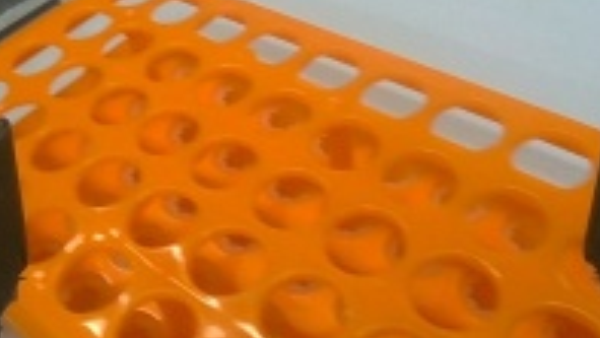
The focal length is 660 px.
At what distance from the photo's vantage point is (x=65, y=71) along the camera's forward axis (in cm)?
21.2

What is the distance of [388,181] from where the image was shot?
16.5 centimetres

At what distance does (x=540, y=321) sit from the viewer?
0.14m

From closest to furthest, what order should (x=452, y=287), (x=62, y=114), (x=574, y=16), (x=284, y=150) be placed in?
1. (x=452, y=287)
2. (x=284, y=150)
3. (x=62, y=114)
4. (x=574, y=16)

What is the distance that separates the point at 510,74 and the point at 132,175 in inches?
5.99

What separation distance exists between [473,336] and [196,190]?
0.07 meters

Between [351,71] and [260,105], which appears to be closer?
[260,105]

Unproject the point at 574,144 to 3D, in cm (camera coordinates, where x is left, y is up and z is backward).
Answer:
(-6.7, 0.6, -16.7)

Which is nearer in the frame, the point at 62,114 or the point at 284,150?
the point at 284,150

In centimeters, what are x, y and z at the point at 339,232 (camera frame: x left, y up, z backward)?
(-0.9, -1.5, -15.6)

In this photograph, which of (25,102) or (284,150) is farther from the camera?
(25,102)

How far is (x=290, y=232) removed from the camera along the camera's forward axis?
15.6cm

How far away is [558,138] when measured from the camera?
0.17 meters

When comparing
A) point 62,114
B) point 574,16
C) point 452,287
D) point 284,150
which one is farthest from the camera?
point 574,16

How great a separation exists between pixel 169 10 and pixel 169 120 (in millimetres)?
76

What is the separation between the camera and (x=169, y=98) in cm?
19.4

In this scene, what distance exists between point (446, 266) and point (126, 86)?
11.2 centimetres

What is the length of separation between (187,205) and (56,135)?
0.05 meters

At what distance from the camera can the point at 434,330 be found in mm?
135

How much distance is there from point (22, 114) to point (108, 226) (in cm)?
6.4

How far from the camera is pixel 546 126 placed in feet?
0.56

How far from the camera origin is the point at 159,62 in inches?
8.32

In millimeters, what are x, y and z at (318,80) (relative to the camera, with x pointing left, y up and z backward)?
(-5, 28, -211)
